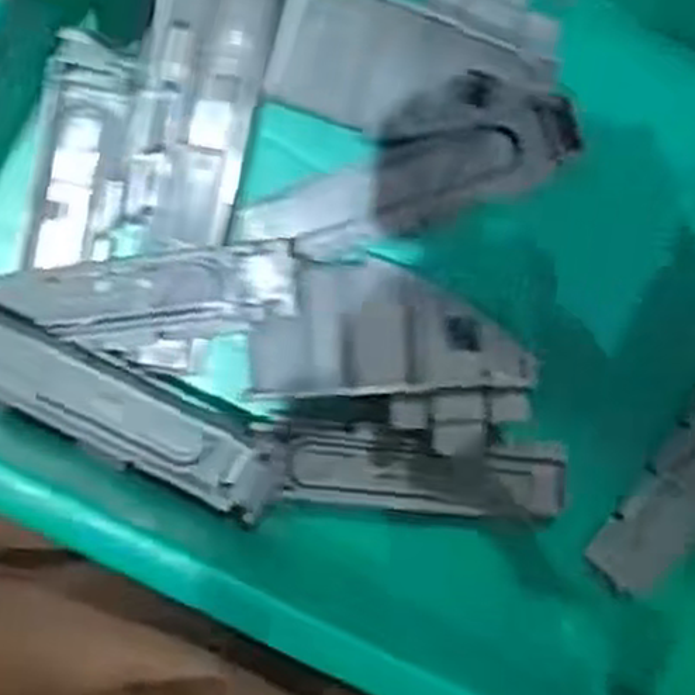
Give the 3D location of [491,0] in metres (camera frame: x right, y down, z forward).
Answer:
(0.051, -0.121, 0.363)

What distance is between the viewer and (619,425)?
40.4 cm

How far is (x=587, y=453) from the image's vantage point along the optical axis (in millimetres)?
405

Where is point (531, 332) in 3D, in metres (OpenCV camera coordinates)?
(0.070, -0.006, 0.402)

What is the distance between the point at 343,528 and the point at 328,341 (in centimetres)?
7.9

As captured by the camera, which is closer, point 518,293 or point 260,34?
point 260,34

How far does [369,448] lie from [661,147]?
161 millimetres

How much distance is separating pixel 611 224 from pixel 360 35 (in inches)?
4.96

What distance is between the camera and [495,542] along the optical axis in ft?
1.333

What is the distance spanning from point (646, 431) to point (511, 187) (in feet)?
0.355

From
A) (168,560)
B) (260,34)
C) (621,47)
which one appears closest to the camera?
(168,560)

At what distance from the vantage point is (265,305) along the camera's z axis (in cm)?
34.9

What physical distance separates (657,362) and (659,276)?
1.31 inches

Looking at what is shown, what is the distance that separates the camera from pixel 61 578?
0.373 metres

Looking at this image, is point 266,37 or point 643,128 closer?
point 266,37

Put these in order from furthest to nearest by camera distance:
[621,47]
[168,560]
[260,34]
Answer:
[621,47], [260,34], [168,560]

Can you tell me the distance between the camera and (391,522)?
40.4cm

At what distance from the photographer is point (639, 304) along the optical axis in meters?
0.406

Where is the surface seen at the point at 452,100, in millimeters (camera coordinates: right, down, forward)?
(37, -88, 371)

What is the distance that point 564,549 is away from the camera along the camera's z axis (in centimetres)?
40.3

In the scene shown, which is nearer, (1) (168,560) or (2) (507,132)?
(1) (168,560)

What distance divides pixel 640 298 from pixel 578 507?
0.274ft

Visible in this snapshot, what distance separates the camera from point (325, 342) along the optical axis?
36.1cm
